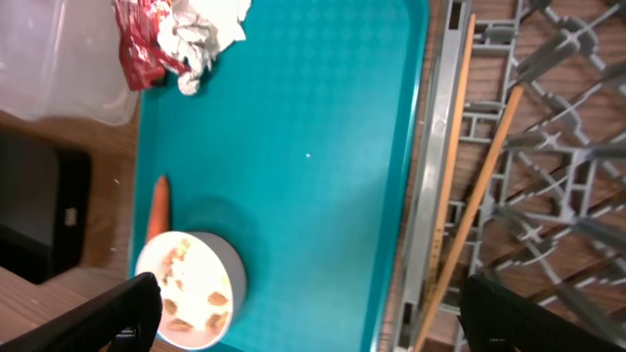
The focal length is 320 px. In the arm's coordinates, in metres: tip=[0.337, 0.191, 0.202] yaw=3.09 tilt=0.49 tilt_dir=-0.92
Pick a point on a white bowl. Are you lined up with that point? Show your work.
White bowl: pixel (197, 335)
Going straight down, the gripper lands at: (384, 200)
Gap right in the picture ≈ -0.184 m
Gap up in the picture ≈ -0.149 m
Picture right, in the arm's axes = (cos(yaw), sin(yaw)) = (cos(3.09), sin(3.09)) = (-0.999, 0.052)
Picture up, in the arm's axes = (-sin(yaw), cos(yaw)) = (-0.052, -0.999)
Move = gap right × picture right + gap up × picture up = -0.184 × (-0.999, 0.052) + (-0.149) × (-0.052, -0.999) = (0.192, 0.139) m
Target = tip + move = (0.337, 0.191) + (0.192, 0.139) = (0.529, 0.330) m
Distance to move = √(0.192² + 0.139²) = 0.237 m
Lined up (within 0.02 m)? 0.237 ≥ 0.02, so no
